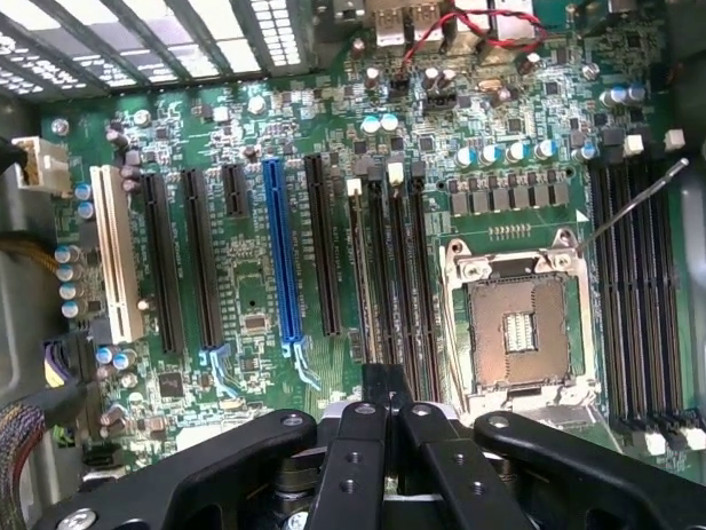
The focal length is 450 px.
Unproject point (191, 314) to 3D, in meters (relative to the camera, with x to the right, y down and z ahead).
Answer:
(-0.083, 0.025, 0.230)

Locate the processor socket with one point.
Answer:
(516, 332)

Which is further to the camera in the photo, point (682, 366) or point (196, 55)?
point (682, 366)

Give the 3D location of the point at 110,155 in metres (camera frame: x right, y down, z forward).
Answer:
(-0.123, -0.056, 0.226)

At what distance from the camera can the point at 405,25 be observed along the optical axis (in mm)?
219

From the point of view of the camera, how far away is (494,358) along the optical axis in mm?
233

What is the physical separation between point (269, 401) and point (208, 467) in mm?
150

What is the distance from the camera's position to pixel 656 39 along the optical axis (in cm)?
23.1

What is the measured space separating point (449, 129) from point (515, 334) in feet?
0.363

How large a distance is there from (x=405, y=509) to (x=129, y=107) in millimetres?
227

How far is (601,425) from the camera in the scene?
0.763 ft

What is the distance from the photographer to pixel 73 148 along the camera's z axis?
0.225m

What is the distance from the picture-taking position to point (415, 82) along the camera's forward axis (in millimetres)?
228

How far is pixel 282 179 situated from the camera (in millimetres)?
221

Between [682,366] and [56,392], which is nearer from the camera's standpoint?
[56,392]

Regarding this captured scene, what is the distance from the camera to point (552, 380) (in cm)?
23.3

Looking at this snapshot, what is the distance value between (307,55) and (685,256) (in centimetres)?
21.7

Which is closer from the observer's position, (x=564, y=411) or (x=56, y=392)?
(x=56, y=392)
